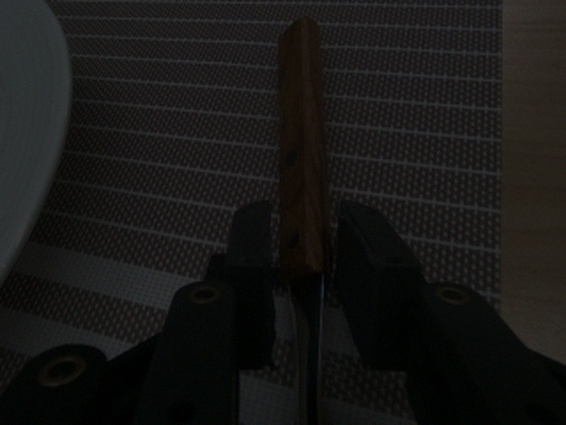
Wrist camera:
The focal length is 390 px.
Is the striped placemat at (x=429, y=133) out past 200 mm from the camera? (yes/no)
No.
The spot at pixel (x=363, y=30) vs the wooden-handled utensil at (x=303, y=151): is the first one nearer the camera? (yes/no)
No.
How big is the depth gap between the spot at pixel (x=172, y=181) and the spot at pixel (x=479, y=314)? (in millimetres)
71 mm.
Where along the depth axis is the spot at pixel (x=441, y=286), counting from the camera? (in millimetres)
71 mm.
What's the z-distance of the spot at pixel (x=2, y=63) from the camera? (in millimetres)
133 mm.
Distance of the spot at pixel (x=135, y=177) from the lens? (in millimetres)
137 mm.
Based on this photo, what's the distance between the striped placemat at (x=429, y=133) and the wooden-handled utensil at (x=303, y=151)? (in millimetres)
53 mm.
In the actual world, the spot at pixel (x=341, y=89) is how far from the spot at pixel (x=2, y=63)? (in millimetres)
122 mm.
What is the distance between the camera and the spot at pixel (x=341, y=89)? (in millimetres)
142 mm.
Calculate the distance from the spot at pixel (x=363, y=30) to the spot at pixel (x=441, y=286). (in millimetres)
120 mm.
